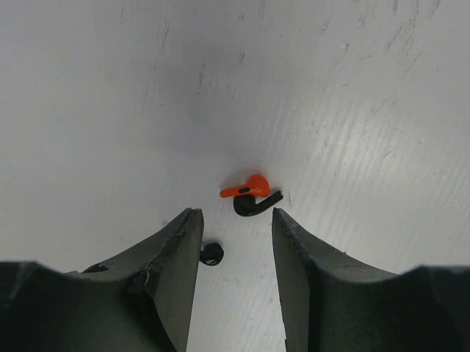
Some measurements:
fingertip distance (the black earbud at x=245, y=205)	0.040 m
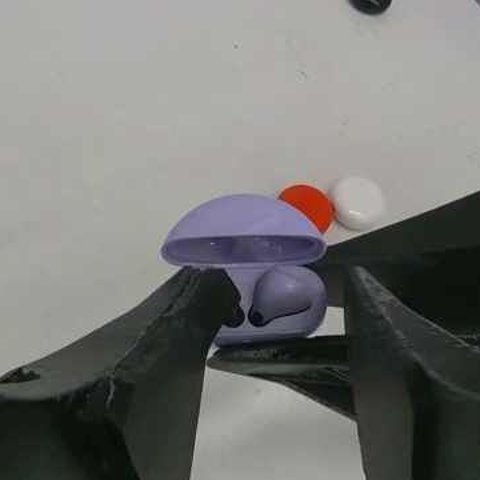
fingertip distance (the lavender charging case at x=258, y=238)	0.013 m
